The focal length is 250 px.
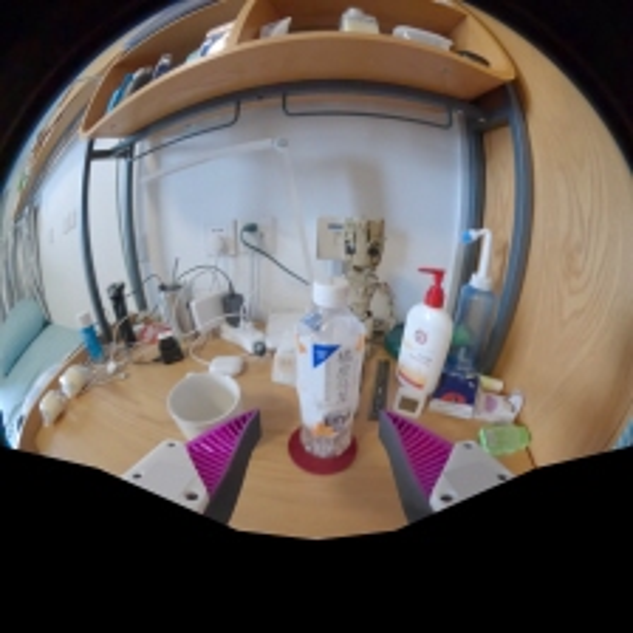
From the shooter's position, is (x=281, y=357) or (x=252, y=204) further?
(x=252, y=204)

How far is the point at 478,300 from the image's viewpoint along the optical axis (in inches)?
13.37

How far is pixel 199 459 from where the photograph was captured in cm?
8.3

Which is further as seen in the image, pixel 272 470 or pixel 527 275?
pixel 527 275

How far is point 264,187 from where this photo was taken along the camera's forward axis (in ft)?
1.534

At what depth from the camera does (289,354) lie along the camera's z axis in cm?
37.1

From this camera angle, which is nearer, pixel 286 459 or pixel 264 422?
pixel 286 459

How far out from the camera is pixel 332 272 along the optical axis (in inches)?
20.56

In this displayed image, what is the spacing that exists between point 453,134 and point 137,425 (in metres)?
0.813

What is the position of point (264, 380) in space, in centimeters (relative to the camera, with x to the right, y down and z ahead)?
(-9.0, 10.8, 39.6)

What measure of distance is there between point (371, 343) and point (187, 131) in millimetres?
656

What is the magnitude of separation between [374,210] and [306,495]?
501 millimetres

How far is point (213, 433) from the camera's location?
106 mm

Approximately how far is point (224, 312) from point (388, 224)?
0.390m

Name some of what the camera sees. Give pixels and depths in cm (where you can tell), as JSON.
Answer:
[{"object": "round dark-red coaster", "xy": [323, 464], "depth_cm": 25.5}, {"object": "white pump dispenser", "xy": [425, 346], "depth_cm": 32.2}, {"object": "white bowl", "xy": [204, 399], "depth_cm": 28.7}, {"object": "wooden desk", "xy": [114, 425]}, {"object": "blue-and-white label", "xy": [332, 363], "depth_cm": 19.1}]

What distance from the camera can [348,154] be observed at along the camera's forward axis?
42.1cm

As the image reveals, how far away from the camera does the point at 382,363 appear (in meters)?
0.432

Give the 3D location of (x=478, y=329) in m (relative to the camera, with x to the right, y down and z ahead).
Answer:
(0.279, 0.024, 0.361)
